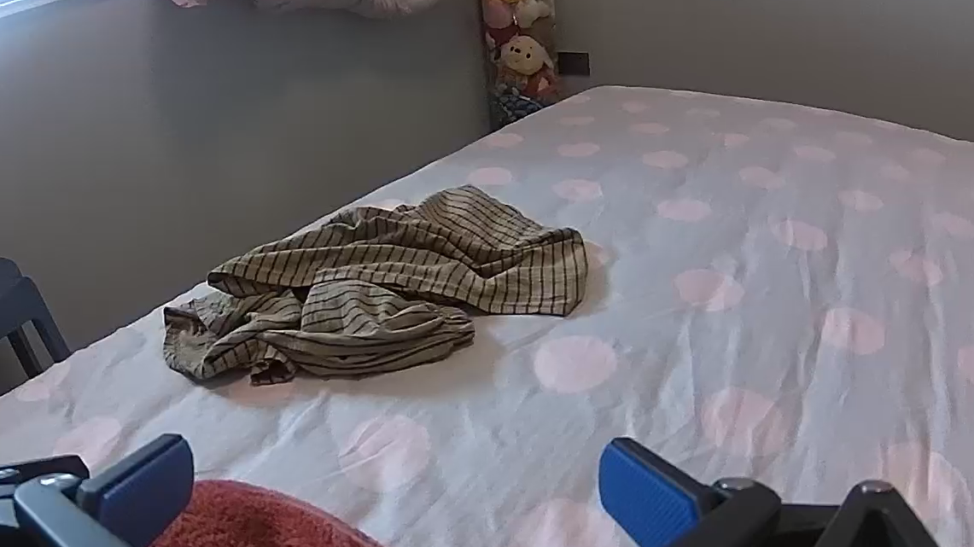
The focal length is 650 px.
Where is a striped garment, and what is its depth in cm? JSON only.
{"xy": [350, 297], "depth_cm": 55.4}
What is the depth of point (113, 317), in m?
1.41
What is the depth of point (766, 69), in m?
1.70
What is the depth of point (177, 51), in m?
1.37
